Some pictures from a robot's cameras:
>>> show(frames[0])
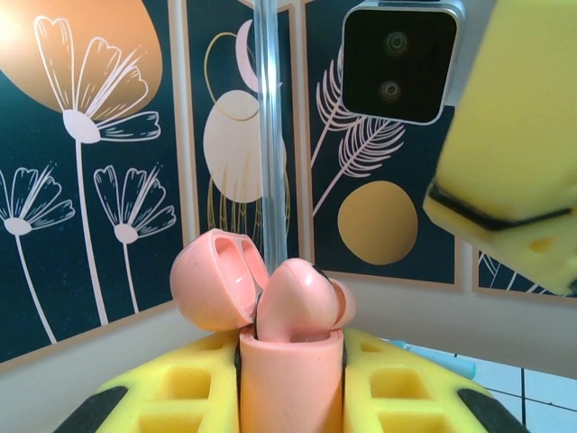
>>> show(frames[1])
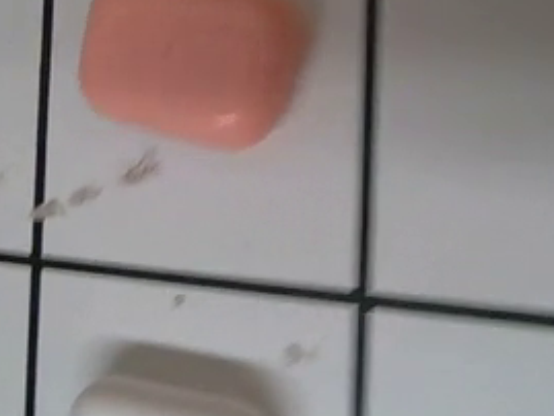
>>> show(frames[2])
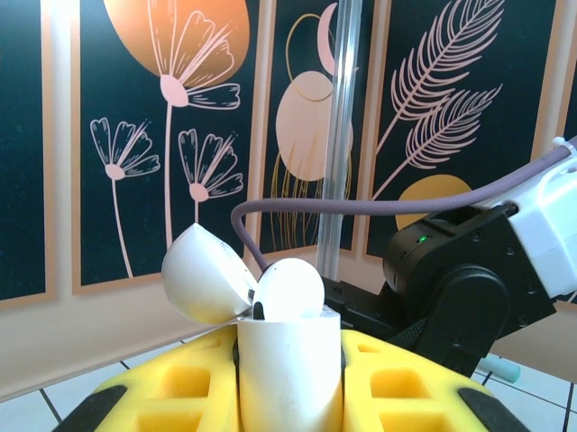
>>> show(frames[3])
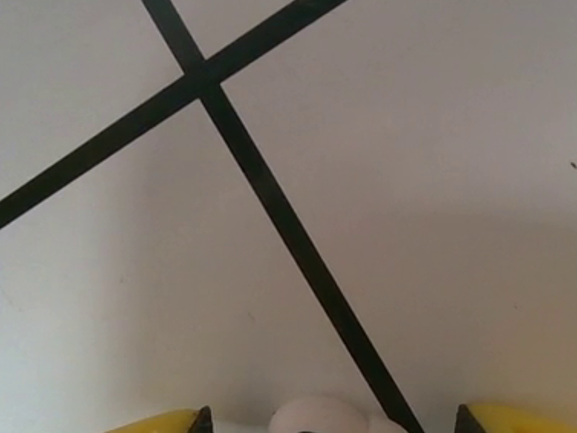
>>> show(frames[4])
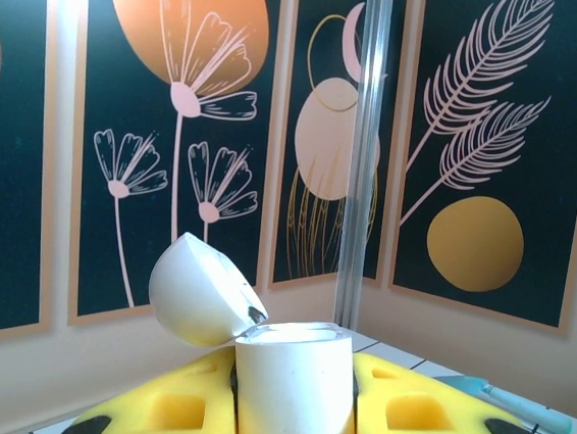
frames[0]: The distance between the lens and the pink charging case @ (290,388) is 6.5cm.
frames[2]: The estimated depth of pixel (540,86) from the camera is 62.3cm.
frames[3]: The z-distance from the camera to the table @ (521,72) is 7.8cm.
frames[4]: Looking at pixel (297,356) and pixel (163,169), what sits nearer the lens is pixel (297,356).
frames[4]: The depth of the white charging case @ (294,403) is 6.3cm.
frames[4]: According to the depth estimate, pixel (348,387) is 6.7cm from the camera.
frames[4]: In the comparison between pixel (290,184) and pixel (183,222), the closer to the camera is pixel (183,222).
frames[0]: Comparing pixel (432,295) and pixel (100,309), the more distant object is pixel (432,295).
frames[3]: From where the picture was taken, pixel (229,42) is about 8.8cm away.
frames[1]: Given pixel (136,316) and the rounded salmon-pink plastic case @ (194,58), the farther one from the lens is pixel (136,316).
